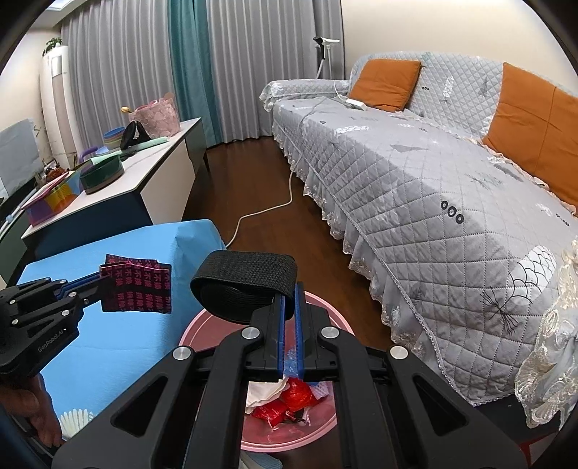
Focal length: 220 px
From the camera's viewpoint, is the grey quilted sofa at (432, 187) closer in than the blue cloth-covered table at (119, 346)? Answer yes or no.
No
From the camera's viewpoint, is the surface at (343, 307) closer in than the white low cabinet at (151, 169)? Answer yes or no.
No
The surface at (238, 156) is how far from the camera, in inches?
68.6
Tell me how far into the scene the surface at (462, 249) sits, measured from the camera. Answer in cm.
24.3
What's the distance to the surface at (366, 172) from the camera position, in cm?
47.5
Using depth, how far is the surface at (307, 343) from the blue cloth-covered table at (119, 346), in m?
0.311
